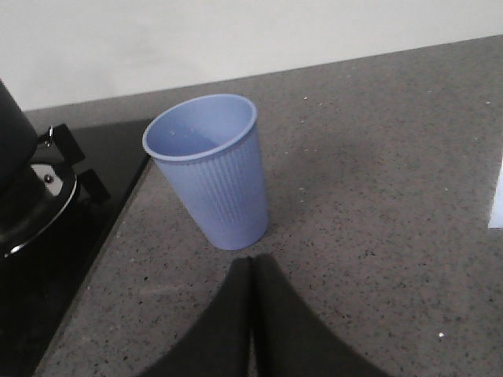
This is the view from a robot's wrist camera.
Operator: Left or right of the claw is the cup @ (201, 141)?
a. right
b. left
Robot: b.
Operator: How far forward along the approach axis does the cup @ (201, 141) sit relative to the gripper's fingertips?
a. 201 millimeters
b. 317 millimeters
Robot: a.
